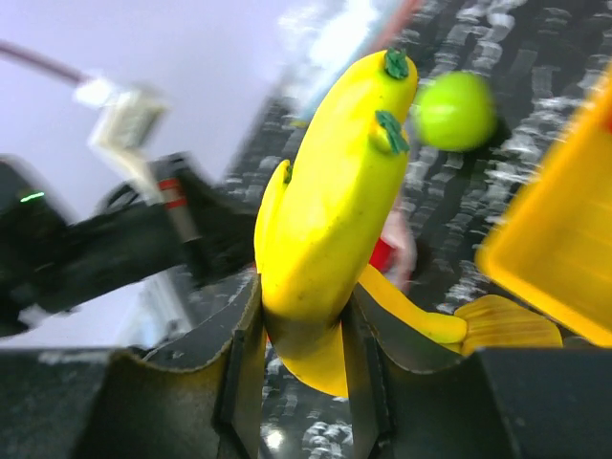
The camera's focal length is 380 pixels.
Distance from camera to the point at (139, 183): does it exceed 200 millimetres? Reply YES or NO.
YES.
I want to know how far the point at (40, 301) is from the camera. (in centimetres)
~26 centimetres.
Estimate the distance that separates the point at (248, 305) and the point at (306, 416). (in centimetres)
~41 centimetres.
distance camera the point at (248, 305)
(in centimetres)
~11 centimetres.
